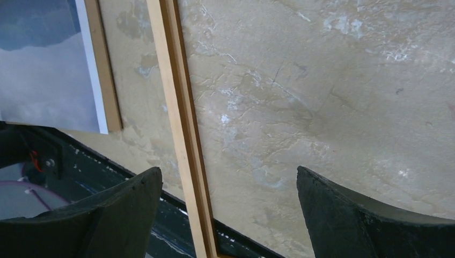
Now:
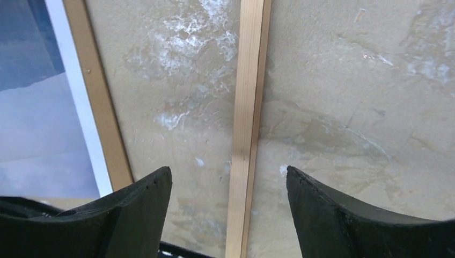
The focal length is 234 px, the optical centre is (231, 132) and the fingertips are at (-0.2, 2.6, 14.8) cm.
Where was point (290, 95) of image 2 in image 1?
[227, 51]
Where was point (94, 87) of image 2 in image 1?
[97, 43]
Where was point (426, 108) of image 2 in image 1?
[343, 64]
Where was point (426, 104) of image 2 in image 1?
[343, 59]
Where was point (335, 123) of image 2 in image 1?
[264, 77]
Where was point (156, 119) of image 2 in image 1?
[136, 70]
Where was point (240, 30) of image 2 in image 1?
out of view
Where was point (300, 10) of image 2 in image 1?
out of view
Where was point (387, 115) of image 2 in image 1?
[308, 70]
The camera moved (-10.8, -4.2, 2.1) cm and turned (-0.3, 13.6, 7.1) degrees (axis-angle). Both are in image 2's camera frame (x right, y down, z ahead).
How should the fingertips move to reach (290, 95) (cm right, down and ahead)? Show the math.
Same point in image 1: (227, 51)
Lens distortion: small
Without the rotation = (227, 51) rotated by (0.3, -13.6, -7.1) degrees = (160, 51)
Shift in x = 160 − 290 = -130 px
Pixels from centre = 160 − 231 = -71 px
Depth = (focal length × move right − pixels from centre × move ahead) / shift = (234 × (-10.8) − (-71) × 2.1) / (-130) = (-2527.2 − (-149.1)) / (-130) = -2378.1 / (-130) = 18.3 cm
Right of the camera = (x − centre x) × depth / focal length = (290 − 231) × 18.3 / 234 = 4.6 cm
Down from the camera = (y − centre y) × depth / focal length = (95 − 132) × 18.3 / 234 = -2.9 cm
Offset = (right, down, depth) − fingertips = (4.6, -2.9, 18.3) − (-0.2, 2.6, 14.8) = (4.8, -5.5, 3.5) cm
If I closed now, would that point be between the fingertips? no
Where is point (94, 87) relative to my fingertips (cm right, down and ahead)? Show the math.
Same point in image 1: (97, 43)
Lens distortion: small
Without the rotation = (97, 43) rotated by (0.3, -13.6, -7.1) degrees = (-4, 48)
Shift in x = -4 − 94 = -98 px
Pixels from centre = -4 − 231 = -235 px
Depth = (focal length × move right − pixels from centre × move ahead) / shift = (234 × (-10.8) − (-235) × 2.1) / (-98) = (-2527.2 − (-493.5)) / (-98) = -2033.7 / (-98) = 20.8 cm
Right of the camera ≈ -12.4 cm
Down from the camera ≈ -4.0 cm
Offset = (right, down, depth) − fingertips = (-12.4, -4.0, 20.8) − (-0.2, 2.6, 14.8) = (-12.2, -6.6, 6.0) cm
If I closed now, would that point be between the fingertips? no
